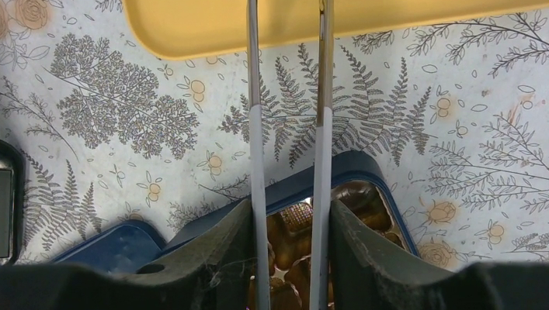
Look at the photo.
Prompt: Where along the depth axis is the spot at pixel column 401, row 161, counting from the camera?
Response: 24.9 cm.

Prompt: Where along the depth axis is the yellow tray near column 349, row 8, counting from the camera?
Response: 22.7 cm.

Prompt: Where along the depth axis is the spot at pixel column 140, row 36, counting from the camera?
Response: 24.7 cm.

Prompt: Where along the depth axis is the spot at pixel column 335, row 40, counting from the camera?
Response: 23.7 cm.

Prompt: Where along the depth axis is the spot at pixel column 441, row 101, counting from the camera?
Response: 23.4 cm.

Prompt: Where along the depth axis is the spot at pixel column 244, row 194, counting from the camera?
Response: 27.8 cm.

